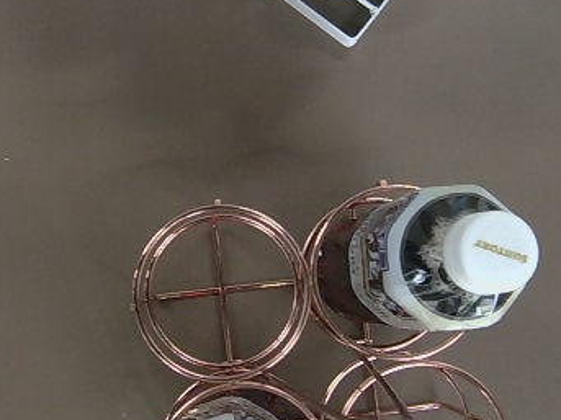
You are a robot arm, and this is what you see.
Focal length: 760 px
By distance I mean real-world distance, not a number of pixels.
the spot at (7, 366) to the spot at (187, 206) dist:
15.2 centimeters
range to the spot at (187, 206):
49.2 centimeters
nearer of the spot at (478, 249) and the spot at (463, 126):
The spot at (478, 249)
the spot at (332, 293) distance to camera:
44.9 centimeters
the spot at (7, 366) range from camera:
47.3 centimeters
